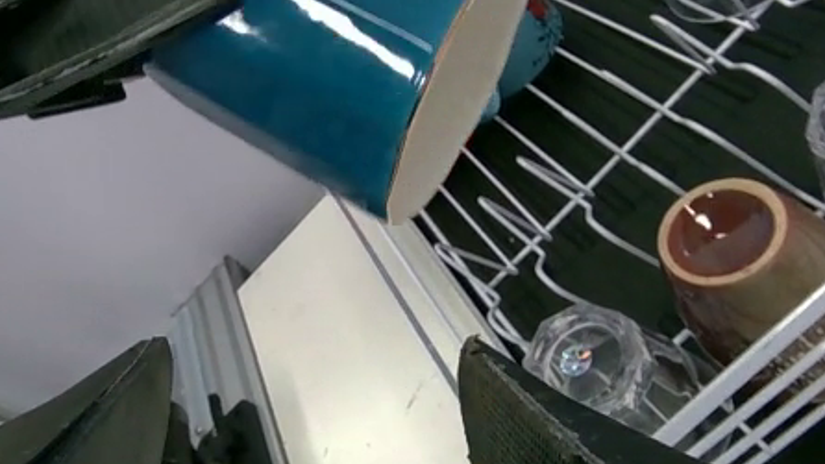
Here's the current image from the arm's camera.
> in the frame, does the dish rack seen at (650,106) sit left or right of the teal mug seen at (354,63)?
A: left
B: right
B
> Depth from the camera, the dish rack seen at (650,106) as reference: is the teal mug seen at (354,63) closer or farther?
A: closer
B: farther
A
